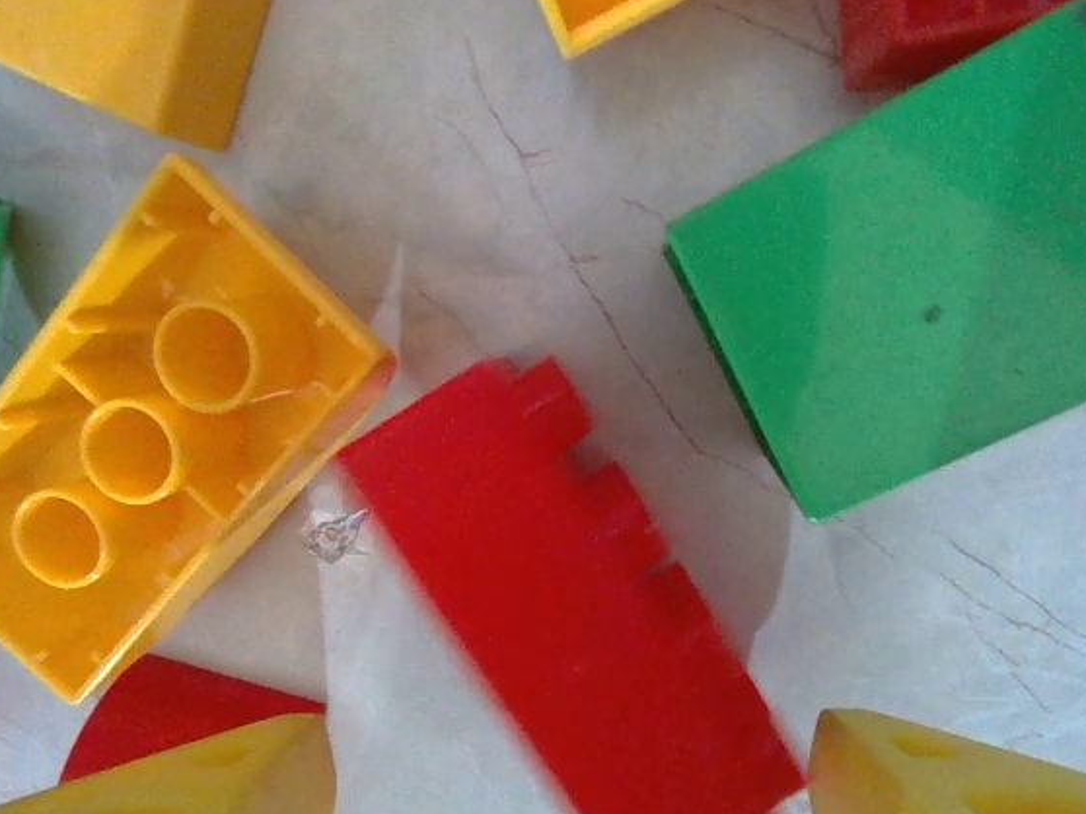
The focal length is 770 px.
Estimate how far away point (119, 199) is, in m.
0.106
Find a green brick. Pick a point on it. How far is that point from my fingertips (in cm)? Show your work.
Where the fingertips would meet: at (569, 752), depth ≈ 9.3 cm
Green brick: at (935, 248), depth ≈ 6.6 cm
Forward = object depth - fingertip depth = 6.6 - 9.3 = -2.7 cm
Right of the fingertips ≈ 3.1 cm
Down from the fingertips ≈ -5.4 cm
Distance = sqrt(forward^2 + right^2 + down^2) = sqrt((-2.7)^2 + 3.1^2 + (-5.4)^2) = 6.8 cm
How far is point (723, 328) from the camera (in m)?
0.070
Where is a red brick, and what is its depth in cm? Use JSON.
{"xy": [575, 628], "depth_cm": 8.2}
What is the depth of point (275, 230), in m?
0.104
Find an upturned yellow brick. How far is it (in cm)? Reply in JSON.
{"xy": [148, 499], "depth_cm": 9.1}
